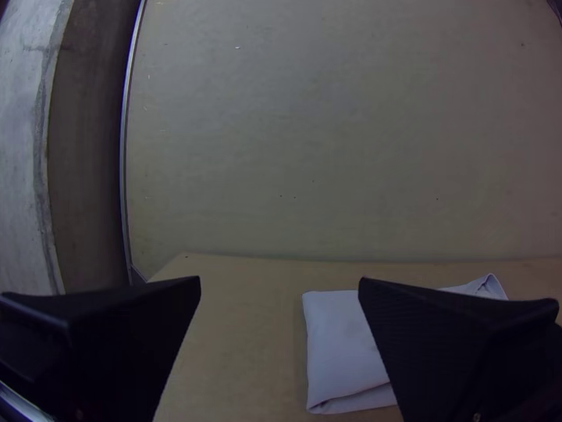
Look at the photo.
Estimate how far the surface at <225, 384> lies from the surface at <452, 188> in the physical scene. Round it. 60 centimetres.
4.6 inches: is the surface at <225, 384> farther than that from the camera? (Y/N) Y.
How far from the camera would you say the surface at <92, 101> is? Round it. 46 centimetres.
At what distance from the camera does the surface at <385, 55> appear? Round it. 50 centimetres.
